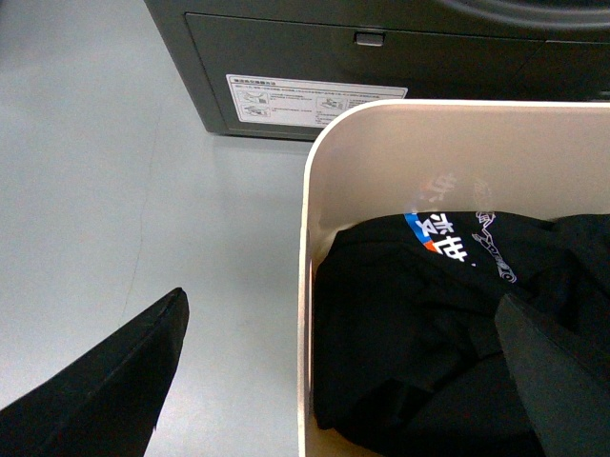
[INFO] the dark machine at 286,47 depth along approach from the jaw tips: 225 millimeters
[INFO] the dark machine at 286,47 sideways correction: left by 23 millimeters
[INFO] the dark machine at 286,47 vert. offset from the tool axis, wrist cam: up by 47 millimeters
